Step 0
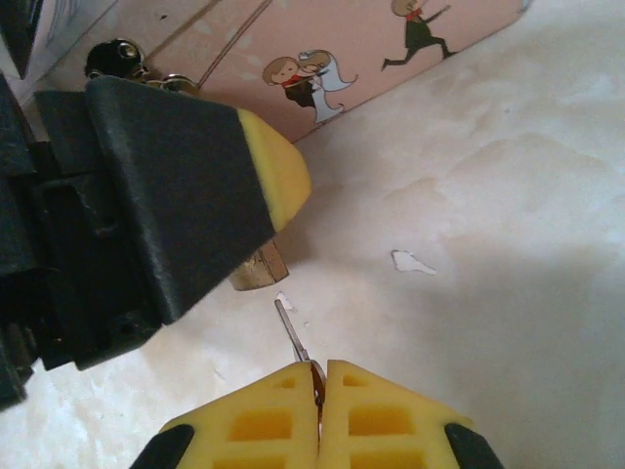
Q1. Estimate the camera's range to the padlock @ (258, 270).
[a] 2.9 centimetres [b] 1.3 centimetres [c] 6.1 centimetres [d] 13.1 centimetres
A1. [d]

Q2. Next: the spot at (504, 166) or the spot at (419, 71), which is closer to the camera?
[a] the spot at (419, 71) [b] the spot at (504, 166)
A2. [b]

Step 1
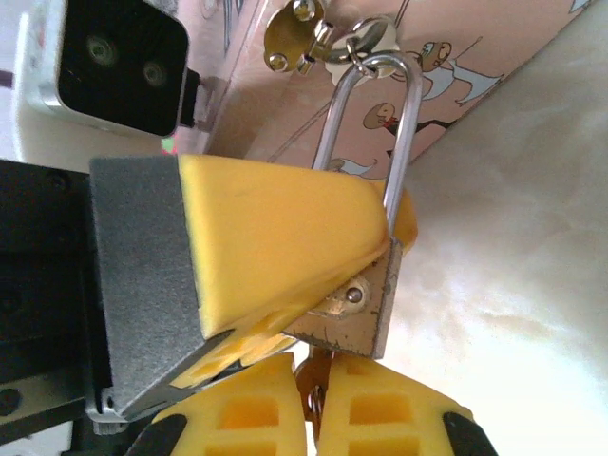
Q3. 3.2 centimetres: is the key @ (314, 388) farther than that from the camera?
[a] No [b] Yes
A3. [b]

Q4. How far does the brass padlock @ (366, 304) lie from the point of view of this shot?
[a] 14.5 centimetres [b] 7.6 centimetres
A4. [b]

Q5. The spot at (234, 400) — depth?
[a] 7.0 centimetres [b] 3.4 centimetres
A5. [a]

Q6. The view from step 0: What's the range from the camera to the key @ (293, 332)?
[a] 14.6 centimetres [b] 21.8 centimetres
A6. [a]

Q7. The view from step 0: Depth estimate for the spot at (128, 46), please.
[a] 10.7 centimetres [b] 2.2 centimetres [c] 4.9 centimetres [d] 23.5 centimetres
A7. [a]

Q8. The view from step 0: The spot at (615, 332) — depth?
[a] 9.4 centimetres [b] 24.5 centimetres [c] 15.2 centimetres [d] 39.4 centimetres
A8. [a]

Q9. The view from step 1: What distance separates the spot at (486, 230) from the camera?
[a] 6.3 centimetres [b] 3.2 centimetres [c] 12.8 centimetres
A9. [c]

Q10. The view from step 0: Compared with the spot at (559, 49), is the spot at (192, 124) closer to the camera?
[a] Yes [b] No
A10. [a]

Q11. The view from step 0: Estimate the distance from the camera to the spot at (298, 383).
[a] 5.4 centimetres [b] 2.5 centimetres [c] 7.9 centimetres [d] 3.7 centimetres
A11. [c]

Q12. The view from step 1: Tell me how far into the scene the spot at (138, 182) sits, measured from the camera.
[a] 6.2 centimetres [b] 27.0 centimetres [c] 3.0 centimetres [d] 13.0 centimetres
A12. [a]

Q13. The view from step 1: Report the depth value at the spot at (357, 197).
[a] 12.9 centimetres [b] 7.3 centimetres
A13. [b]

